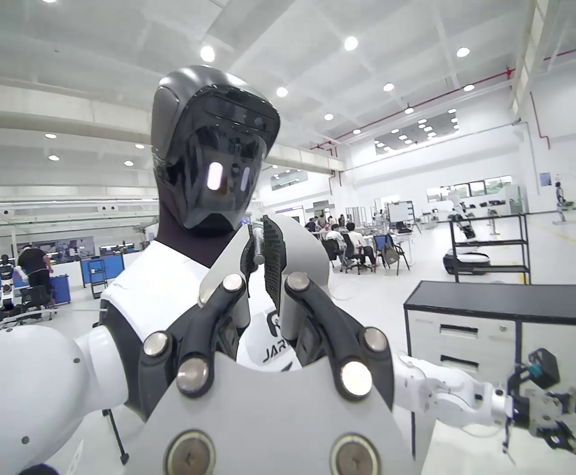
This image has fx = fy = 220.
Input: Which has the larger distance to the camera, the point at (395, 129) or the point at (486, 189)? Tell me briefly.
Output: That would be the point at (395, 129).
Input: whats closer to the camera the point at (67, 154) or the point at (493, 28)
Tell me briefly.
Output: The point at (493, 28) is closer.
Input: what depth is the point at (222, 16) at
Give it in metres. Tell me briefly.
Output: The depth is 2.97 m.
